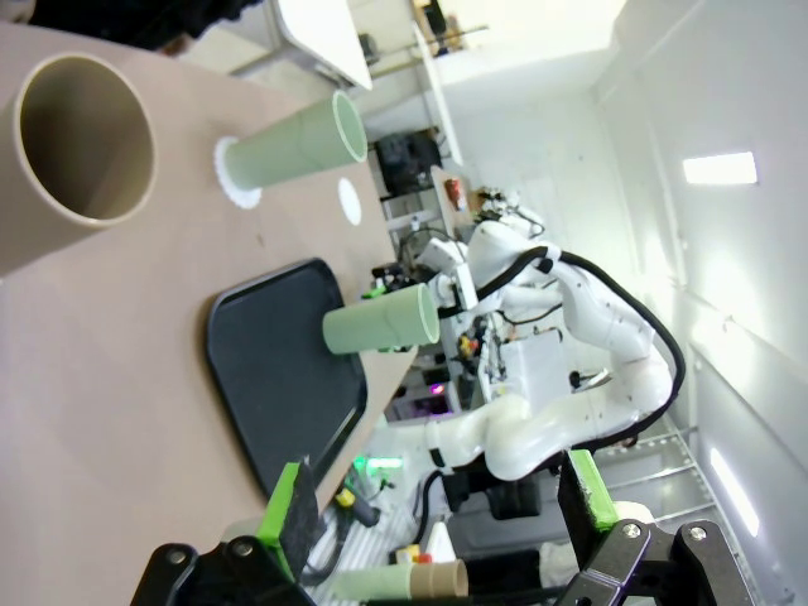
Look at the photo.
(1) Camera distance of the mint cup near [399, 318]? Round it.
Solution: 63 cm
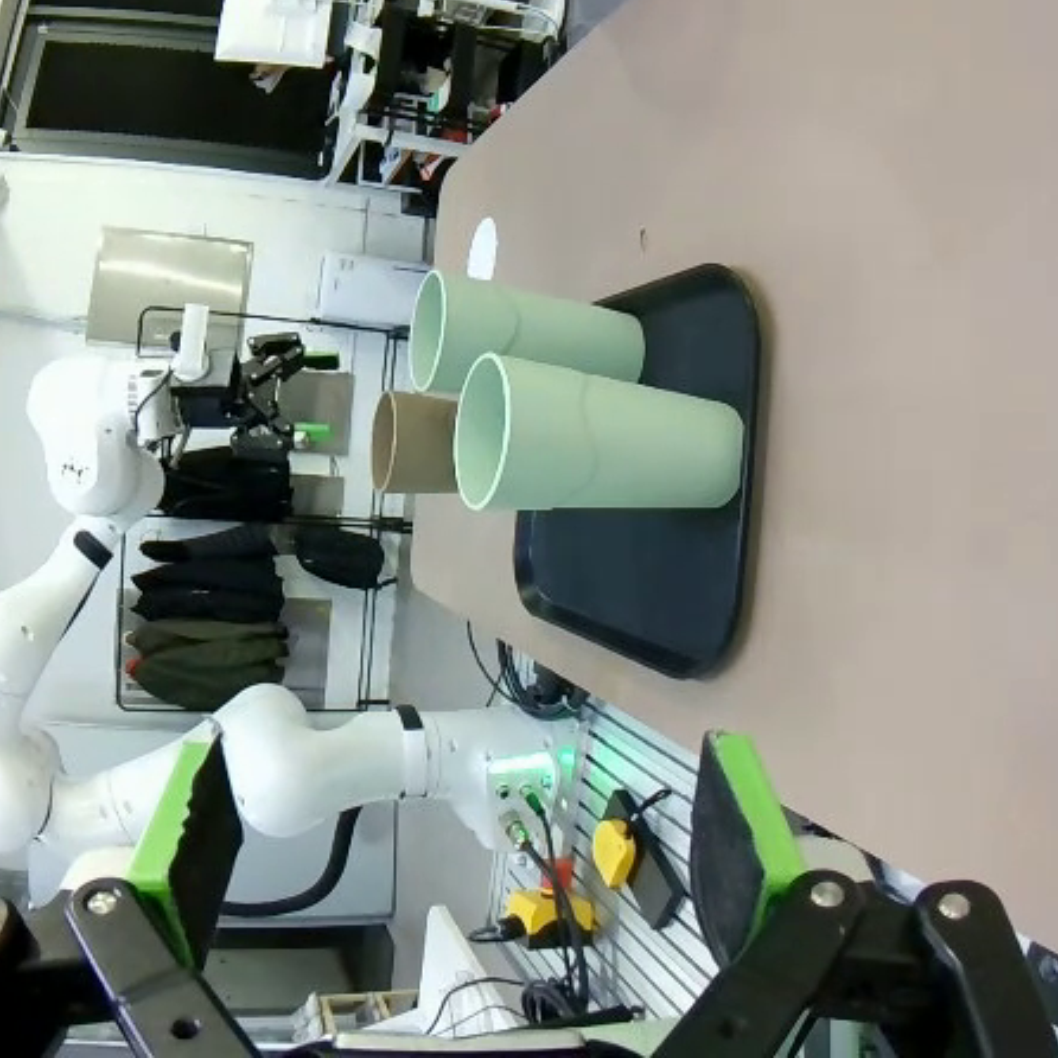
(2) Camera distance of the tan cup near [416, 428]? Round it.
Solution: 66 cm
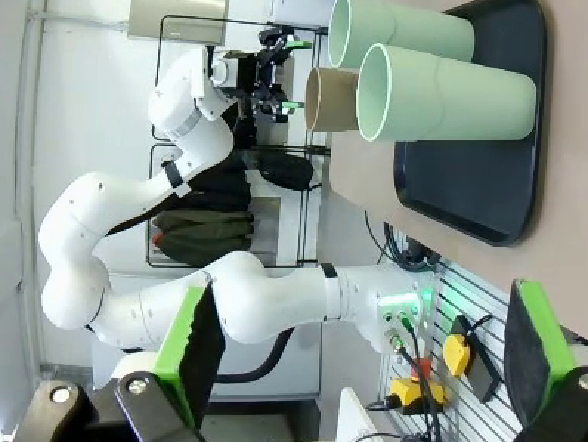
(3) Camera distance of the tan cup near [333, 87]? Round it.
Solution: 66 cm
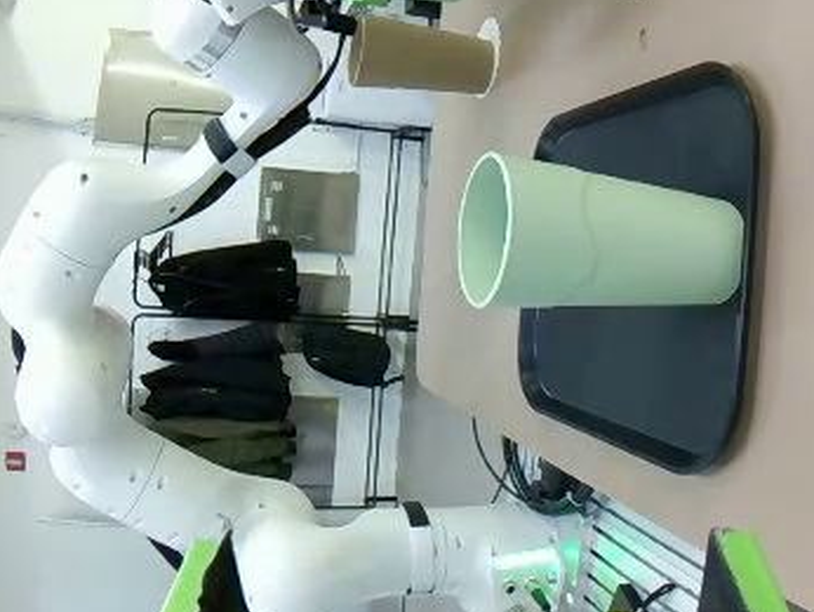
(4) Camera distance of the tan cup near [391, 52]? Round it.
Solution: 90 cm
